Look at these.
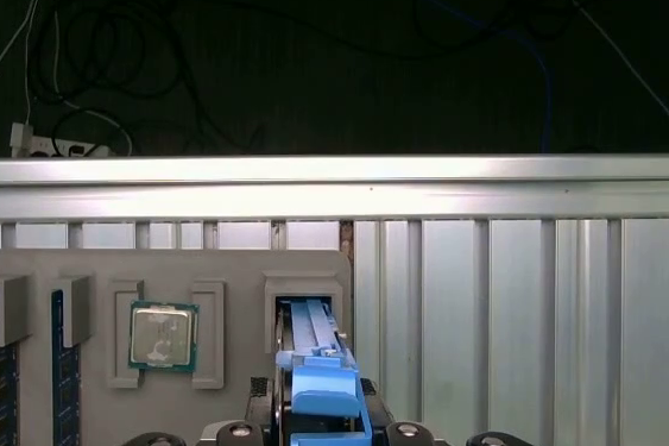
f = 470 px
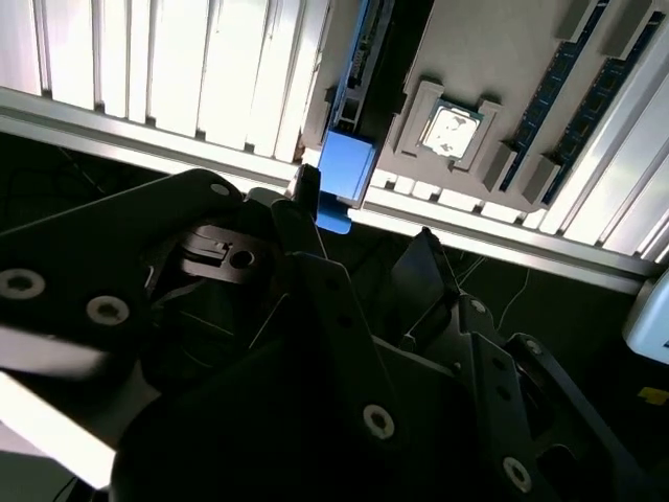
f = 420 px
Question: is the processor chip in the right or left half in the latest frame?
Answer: right

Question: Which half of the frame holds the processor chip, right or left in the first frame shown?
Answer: left

